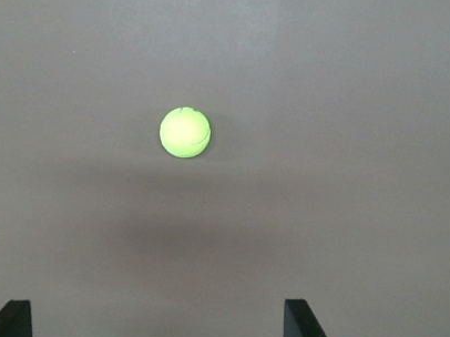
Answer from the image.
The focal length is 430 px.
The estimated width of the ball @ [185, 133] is 7 cm.
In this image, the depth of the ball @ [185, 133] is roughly 54 cm.
